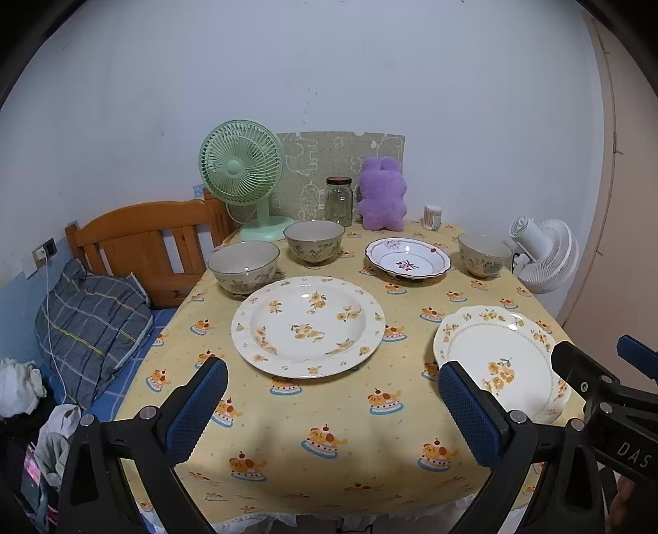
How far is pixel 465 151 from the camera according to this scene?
0.661m

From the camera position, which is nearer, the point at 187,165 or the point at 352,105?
the point at 352,105

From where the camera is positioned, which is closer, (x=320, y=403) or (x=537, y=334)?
(x=320, y=403)

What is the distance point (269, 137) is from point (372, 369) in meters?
0.499

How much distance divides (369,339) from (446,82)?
0.807 metres

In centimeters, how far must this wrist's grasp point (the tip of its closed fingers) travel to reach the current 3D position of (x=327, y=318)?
24.3

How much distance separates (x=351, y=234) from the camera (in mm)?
663

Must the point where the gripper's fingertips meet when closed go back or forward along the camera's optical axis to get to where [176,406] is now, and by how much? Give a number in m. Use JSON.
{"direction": "back", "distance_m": 0.064}

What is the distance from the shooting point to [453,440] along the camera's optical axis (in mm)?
205

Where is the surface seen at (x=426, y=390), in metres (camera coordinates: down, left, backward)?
(0.122, -0.111, -0.266)

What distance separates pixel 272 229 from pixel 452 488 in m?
0.673

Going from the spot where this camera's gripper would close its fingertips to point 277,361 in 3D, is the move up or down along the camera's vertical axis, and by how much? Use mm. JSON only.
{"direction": "down", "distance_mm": 49}

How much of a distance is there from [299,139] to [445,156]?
0.461 m

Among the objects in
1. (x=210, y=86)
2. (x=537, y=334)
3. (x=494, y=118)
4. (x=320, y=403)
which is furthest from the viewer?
(x=494, y=118)

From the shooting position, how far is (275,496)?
6.48 inches

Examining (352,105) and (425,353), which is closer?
(425,353)

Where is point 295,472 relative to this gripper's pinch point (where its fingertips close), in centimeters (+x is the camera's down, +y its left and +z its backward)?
(13.8, 3.3, -5.8)

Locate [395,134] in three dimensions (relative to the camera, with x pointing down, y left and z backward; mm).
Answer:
(-460, -193, -646)

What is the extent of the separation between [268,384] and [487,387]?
0.268 metres

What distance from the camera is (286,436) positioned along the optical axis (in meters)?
0.221

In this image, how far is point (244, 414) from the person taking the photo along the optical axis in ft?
0.789

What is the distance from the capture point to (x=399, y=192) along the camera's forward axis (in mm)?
656

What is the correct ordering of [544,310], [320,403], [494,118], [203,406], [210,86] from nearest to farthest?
[203,406] < [320,403] < [544,310] < [210,86] < [494,118]

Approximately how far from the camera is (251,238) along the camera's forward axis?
2.125 feet

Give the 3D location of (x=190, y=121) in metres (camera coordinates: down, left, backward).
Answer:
(-0.528, 0.450, -0.585)

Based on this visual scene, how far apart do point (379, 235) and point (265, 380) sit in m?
0.510

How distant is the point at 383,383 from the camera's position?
0.278 meters
